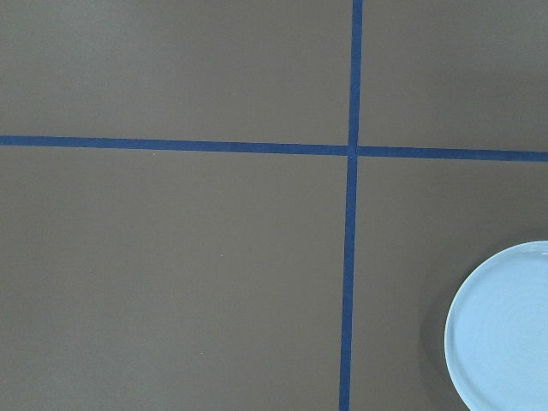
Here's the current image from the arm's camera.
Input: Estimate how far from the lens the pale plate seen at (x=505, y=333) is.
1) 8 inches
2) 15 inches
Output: 2) 15 inches
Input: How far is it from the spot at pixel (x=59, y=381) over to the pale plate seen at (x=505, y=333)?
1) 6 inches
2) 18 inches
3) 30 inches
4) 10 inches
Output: 2) 18 inches
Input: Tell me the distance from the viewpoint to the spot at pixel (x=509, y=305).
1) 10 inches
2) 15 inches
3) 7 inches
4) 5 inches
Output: 2) 15 inches
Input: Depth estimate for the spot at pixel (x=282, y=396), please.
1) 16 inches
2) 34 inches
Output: 1) 16 inches
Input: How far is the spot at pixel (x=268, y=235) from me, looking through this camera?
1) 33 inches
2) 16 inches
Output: 2) 16 inches
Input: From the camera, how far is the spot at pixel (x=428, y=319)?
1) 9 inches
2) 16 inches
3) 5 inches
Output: 2) 16 inches
